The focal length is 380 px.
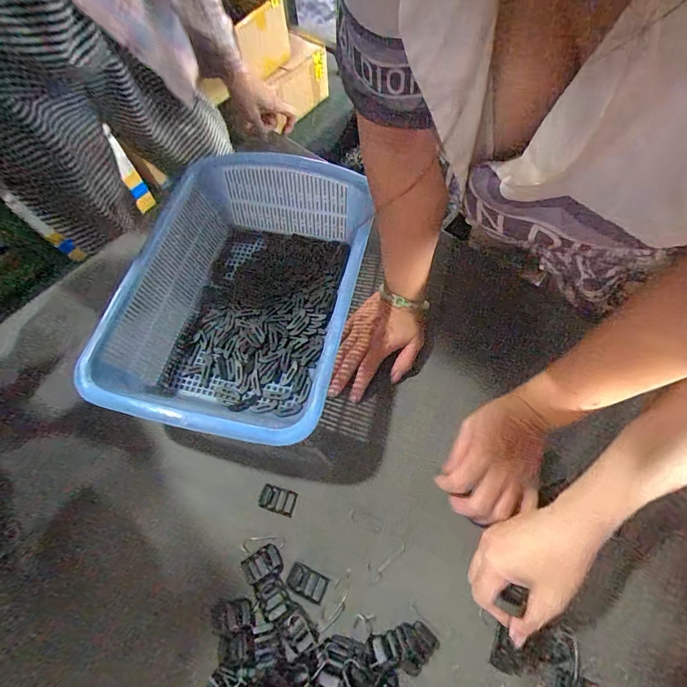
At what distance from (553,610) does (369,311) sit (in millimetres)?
344

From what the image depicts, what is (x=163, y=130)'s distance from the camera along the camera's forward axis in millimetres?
634

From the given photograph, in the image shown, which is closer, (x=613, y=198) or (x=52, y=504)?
(x=613, y=198)

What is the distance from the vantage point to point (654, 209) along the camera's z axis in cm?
17.4

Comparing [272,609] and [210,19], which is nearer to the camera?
[272,609]

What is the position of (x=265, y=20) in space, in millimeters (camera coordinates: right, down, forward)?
(-280, -1152, 1364)

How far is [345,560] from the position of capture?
1.301ft

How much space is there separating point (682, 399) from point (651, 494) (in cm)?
8.8

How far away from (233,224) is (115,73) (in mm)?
238

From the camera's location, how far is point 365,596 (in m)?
0.380

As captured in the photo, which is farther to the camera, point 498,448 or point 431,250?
point 431,250

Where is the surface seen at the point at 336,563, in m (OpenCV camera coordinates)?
(-0.008, 0.227, 0.395)

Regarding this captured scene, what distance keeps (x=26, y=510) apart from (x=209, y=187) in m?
0.438

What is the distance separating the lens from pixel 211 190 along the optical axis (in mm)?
529

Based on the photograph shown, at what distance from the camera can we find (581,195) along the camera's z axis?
20.3 cm

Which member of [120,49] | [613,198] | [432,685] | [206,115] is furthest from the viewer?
[206,115]

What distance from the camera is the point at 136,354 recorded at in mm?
455

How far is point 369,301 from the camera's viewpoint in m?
0.502

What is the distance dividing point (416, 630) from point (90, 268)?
70.0cm

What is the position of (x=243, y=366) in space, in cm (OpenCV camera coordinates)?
(-12.8, 3.0, 49.1)

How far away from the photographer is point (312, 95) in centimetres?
157.4

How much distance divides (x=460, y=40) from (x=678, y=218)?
134 millimetres

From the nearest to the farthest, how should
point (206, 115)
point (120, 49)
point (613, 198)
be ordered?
point (613, 198)
point (120, 49)
point (206, 115)
